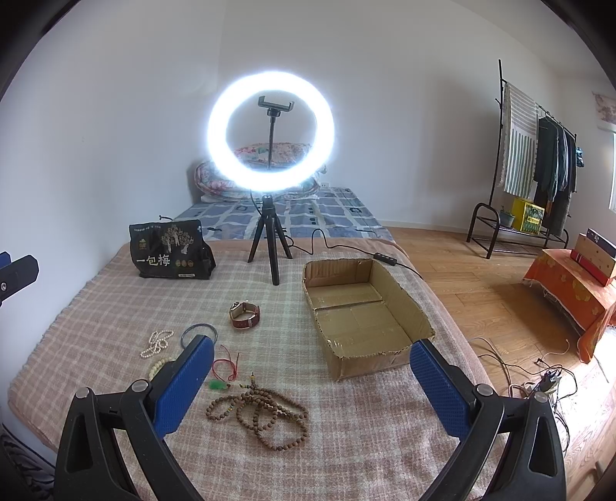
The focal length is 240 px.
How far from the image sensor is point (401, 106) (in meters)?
1.431

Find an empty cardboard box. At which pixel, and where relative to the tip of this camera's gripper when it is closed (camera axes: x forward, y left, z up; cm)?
(362,315), offset (31.7, -10.0, -5.6)

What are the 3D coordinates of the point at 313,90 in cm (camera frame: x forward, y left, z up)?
(37.9, -0.8, 35.6)

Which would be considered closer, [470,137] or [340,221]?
[340,221]

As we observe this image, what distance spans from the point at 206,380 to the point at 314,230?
0.692m

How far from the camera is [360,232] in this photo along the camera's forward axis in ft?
2.956

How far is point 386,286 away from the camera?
0.475m

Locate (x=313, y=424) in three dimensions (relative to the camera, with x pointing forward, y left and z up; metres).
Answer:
(0.260, -0.005, -0.204)

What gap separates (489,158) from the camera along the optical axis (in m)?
1.558

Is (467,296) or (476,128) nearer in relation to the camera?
(467,296)

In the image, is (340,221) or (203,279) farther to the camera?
(340,221)

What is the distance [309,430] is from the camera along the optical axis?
0.253 meters

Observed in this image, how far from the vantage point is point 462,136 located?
1.498m

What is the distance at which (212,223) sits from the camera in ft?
3.128

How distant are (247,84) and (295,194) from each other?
979 mm

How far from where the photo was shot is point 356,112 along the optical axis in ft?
4.847

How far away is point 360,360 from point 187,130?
141.0 centimetres

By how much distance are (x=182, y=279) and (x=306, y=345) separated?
0.374 metres
